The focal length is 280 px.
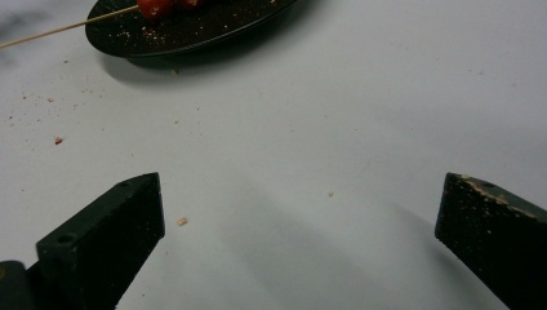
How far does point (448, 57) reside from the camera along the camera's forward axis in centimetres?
15.5

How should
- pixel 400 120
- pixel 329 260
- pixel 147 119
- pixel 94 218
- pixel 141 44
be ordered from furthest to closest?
1. pixel 141 44
2. pixel 147 119
3. pixel 400 120
4. pixel 329 260
5. pixel 94 218

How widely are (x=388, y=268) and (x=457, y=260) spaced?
0.023 meters

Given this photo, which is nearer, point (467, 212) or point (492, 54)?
point (467, 212)

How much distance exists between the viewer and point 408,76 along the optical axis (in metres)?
0.153

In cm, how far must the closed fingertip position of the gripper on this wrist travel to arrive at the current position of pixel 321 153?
2.9

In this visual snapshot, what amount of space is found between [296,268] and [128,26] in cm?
23.4

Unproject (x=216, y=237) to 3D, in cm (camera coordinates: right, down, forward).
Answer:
(-2.5, 3.6, 12.2)

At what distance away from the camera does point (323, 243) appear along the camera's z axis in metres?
0.111

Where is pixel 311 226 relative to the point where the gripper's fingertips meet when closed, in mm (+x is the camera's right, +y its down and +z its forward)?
(7, 23, 3)

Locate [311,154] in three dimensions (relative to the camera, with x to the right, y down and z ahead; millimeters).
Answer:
(19, 0, 137)

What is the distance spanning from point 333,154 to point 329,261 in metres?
0.050

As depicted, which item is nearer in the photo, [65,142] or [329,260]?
[329,260]

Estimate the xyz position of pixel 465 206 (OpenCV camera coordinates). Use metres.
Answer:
(0.050, 0.013, 0.073)

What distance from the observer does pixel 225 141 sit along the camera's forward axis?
0.502 ft

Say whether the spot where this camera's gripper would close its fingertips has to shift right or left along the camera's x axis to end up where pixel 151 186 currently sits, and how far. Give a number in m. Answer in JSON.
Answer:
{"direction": "left", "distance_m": 0.044}

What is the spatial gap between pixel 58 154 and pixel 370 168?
0.187 metres

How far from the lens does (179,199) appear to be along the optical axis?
13.7cm

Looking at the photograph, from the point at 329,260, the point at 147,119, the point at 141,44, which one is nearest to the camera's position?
the point at 329,260

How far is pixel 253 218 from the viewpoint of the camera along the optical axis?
0.403 ft

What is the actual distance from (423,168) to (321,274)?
0.063 m

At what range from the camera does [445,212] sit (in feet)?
0.261

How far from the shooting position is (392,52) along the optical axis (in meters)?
0.167

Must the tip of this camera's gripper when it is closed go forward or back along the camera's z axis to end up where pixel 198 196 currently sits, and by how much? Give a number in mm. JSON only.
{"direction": "forward", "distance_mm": 23}

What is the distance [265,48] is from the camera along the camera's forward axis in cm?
19.7

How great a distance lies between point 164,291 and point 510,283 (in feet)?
0.369
